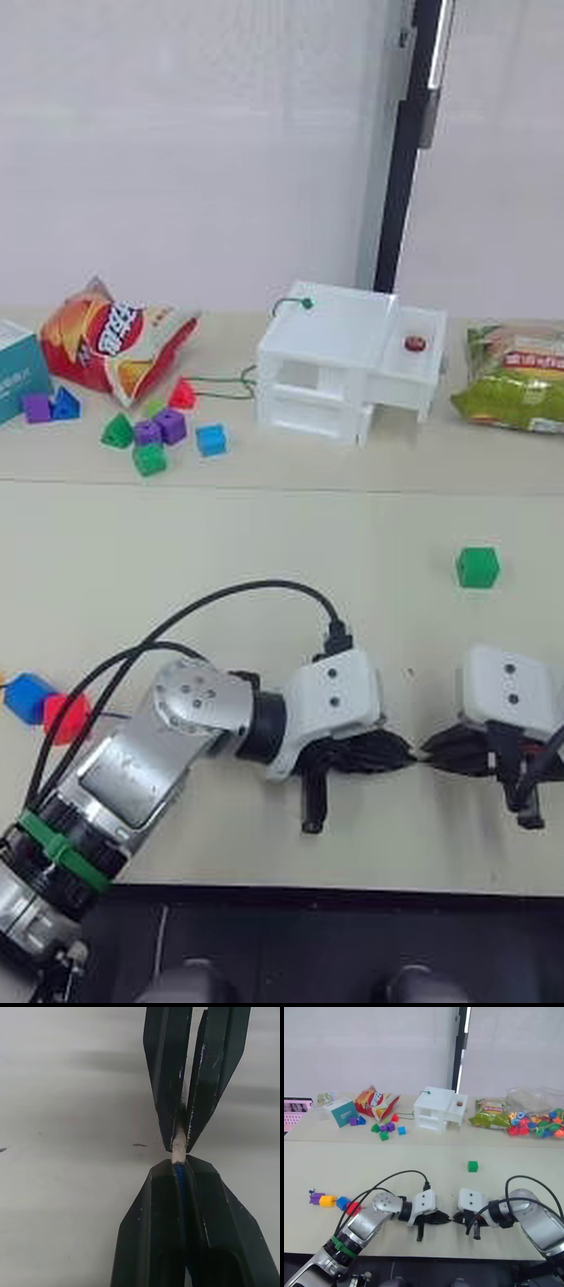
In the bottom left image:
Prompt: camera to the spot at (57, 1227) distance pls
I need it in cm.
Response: Roughly 10.1 centimetres from the viewpoint.

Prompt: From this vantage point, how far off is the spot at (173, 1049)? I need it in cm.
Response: Depth: 9.1 centimetres.

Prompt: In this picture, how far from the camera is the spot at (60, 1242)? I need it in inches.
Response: It's about 3.8 inches away.

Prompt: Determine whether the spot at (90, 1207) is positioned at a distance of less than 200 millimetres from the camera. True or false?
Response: true

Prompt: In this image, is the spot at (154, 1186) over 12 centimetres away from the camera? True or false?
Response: false

